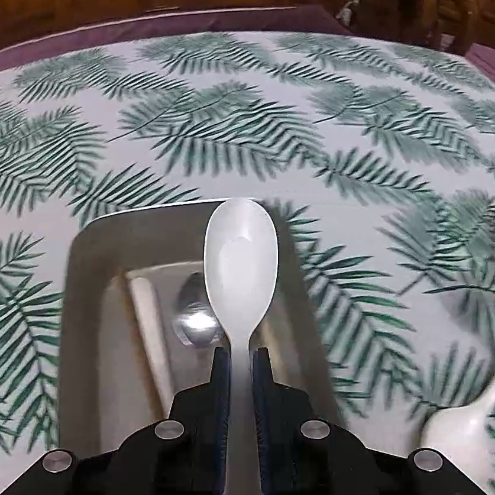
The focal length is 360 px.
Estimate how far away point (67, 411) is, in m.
0.14
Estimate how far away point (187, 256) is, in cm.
23.5
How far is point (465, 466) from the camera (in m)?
0.17
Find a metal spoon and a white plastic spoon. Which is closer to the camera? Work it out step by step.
Metal spoon: pixel (198, 326), depth ≈ 20.2 cm
White plastic spoon: pixel (240, 246), depth ≈ 15.6 cm
Depths: 15.6 < 20.2
Answer: white plastic spoon
